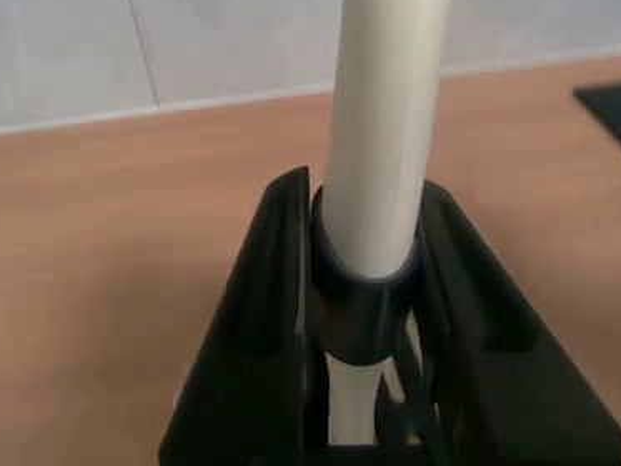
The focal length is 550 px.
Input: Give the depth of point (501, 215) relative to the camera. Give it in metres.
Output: approximately 0.534 metres
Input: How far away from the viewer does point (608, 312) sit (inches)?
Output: approximately 18.0 inches
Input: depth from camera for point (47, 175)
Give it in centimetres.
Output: approximately 55.7 centimetres
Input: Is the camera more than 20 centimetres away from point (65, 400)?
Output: yes
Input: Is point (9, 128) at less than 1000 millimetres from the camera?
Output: yes
